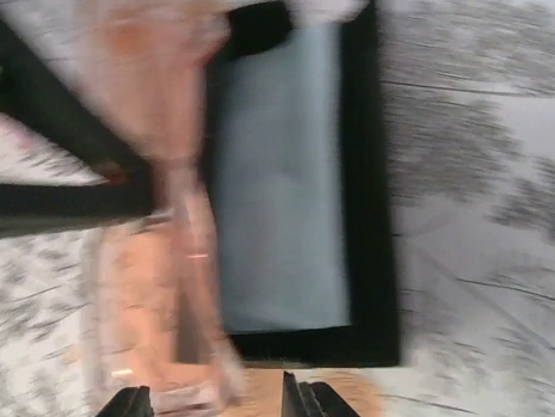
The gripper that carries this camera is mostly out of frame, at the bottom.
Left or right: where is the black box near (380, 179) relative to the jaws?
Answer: Right.
